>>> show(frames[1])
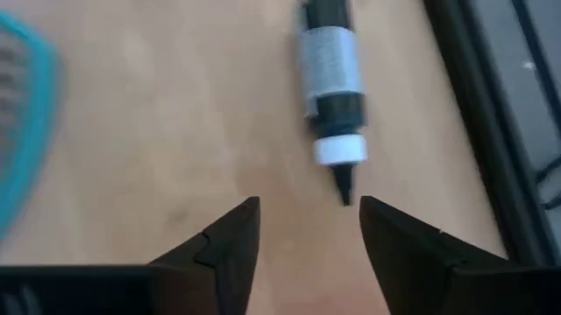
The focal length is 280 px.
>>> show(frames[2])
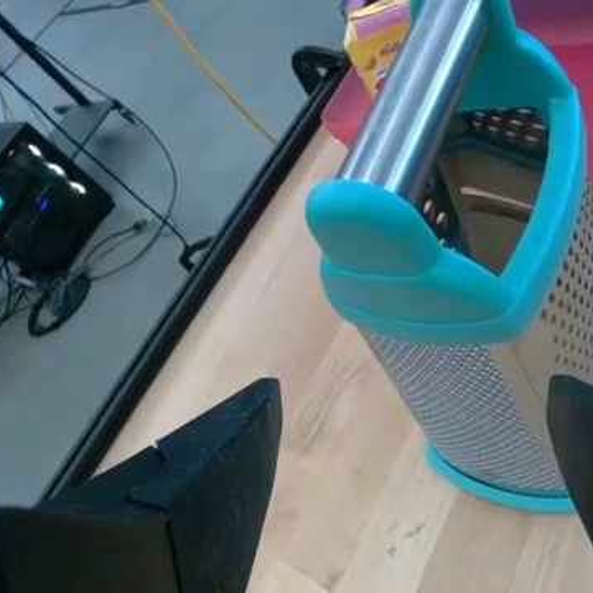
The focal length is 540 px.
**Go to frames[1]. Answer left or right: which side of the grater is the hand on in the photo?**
right

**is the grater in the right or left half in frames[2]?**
right

